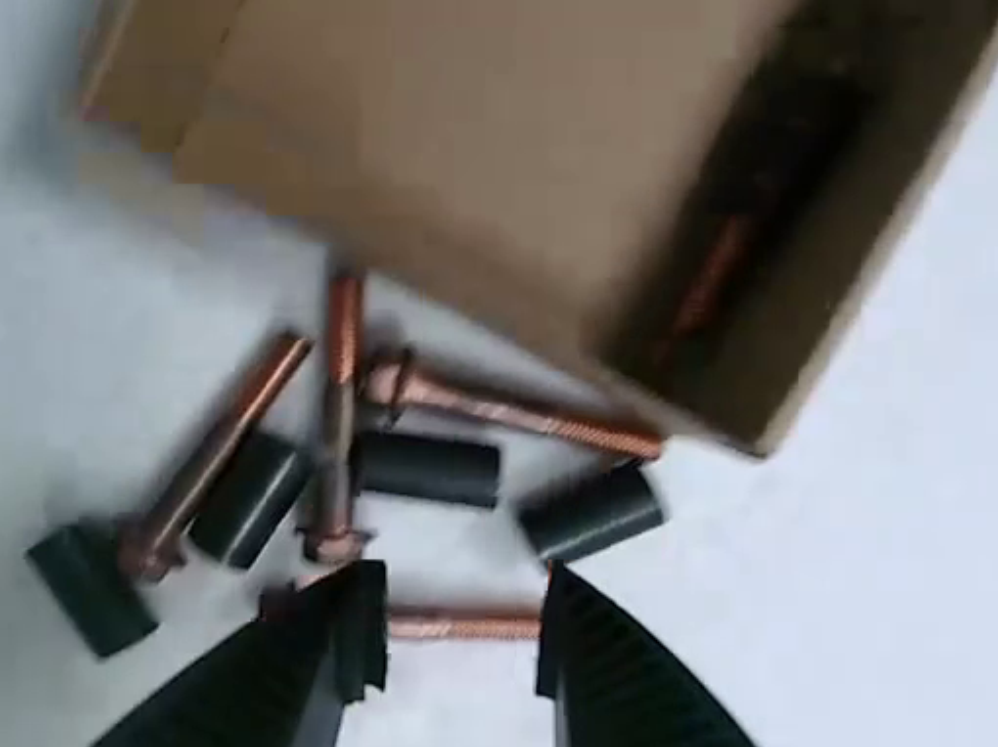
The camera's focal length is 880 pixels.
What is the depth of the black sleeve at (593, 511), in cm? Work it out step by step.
Physical size ≈ 3.3 cm
Edge pixels: (526, 540), (653, 487)
Size in pixels = √((653 − 526)² + (540 − 487)²) = 138 px
Distance = focal length × physical size / size in pixels = 880 × 3.3 / 138 = 21.0 cm
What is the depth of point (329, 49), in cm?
21.1
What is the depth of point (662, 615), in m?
0.23
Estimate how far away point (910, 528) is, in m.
0.23
